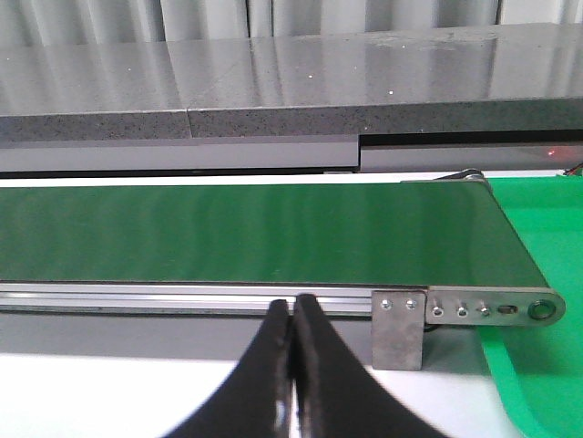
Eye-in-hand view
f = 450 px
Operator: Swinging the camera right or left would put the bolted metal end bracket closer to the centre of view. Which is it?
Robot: right
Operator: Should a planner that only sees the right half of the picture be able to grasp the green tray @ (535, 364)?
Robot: yes
